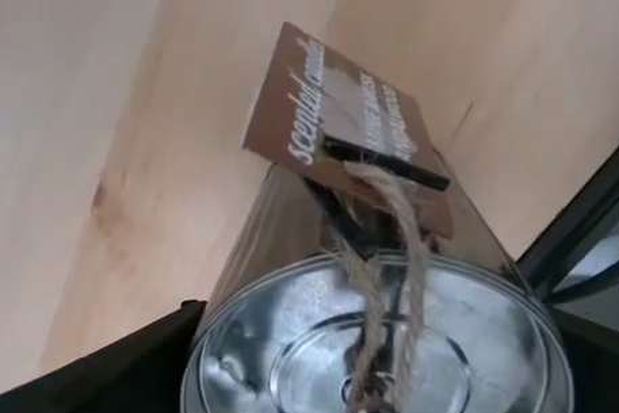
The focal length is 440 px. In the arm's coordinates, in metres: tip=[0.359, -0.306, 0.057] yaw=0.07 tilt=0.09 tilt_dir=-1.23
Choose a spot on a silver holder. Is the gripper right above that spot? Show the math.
Silver holder: at (371, 366)
Going straight down, the gripper lands at: (369, 324)
Error right in the picture ≈ -0.002 m
Error up in the picture ≈ 0.009 m, ignoring height (the point only appears below the landing spot because of the viewpoint)
Picture right, in the arm's axes = (cos(yaw), sin(yaw)) = (cos(0.07), sin(0.07)) = (0.998, 0.070)
Picture up, in the arm's axes = (-sin(yaw), cos(yaw)) = (-0.070, 0.998)
Move = error right × picture right + error up × picture up = -0.002 × (0.998, 0.070) + 0.009 × (-0.070, 0.998) = (-0.003, 0.009) m
New position = tip + move = (0.359, -0.306) + (-0.003, 0.009) = (0.356, -0.297) m
Distance to move = √((-0.003)² + 0.009²) = 0.009 m
Lined up (within 0.02 m)? 0.009 < 0.02, so yes
